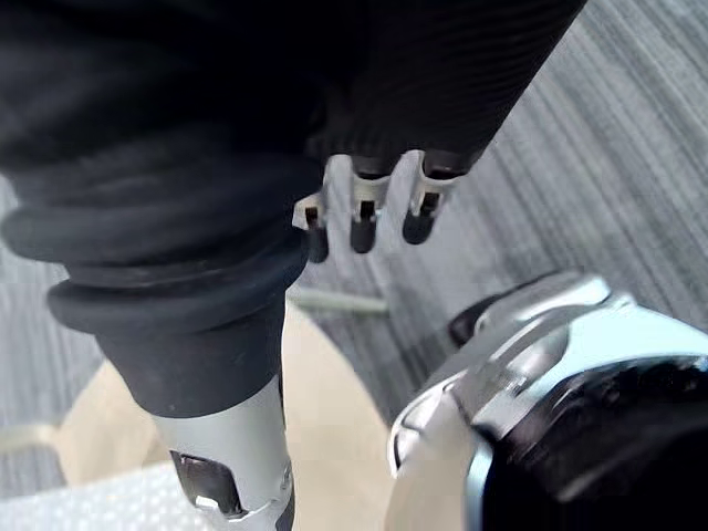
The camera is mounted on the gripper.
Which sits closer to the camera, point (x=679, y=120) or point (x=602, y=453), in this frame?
Point (x=602, y=453)
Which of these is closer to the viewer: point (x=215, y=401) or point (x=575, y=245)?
Point (x=215, y=401)
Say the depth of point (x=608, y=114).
Around 519 millimeters
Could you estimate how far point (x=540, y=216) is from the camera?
Around 540 millimeters
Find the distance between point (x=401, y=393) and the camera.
Around 599 millimeters
